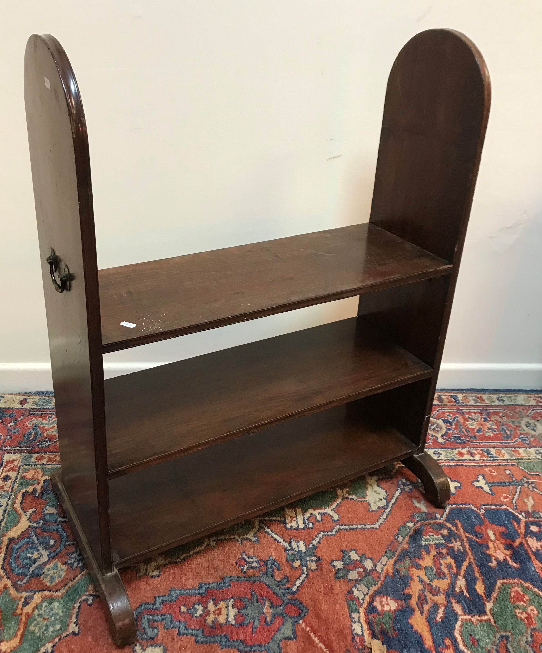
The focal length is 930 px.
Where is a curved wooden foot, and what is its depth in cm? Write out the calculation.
Position in the image: (100, 579)
Endpoints: (53, 473), (132, 643)
Apparent size = sqrt((132 - 53)**2 + (643 - 473)**2) = 187 px
Real size ~ 31.7 cm
Distance from the camera = focal length * real size / apparent size = 930 * 31.7 / 187 = 157.7 cm
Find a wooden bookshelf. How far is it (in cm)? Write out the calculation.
Position in the image: (262, 386)
Endpoints: (66, 505), (486, 107)
Apparent size = sqrt((486 - 66)**2 + (505 - 107)**2) = 579 px
Real size ~ 103.3 cm
Distance from the camera = focal length * real size / apparent size = 930 * 103.3 / 579 = 165.9 cm
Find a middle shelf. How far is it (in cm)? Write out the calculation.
Position in the image: (248, 390)
Endpoints: (107, 430), (402, 349)
Apparent size = sqrt((402 - 107)**2 + (430 - 349)**2) = 306 px
Real size ~ 56.3 cm
Distance from the camera = focal length * real size / apparent size = 930 * 56.3 / 306 = 171.1 cm
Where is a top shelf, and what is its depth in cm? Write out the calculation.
Position in the image: (253, 283)
Endpoints: (101, 311), (446, 262)
Apparent size = sqrt((446 - 101)**2 + (311 - 262)**2) = 348 px
Real size ~ 59.4 cm
Distance from the camera = focal length * real size / apparent size = 930 * 59.4 / 348 = 158.7 cm
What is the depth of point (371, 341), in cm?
186.3
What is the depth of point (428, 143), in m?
1.648
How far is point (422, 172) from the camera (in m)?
1.674
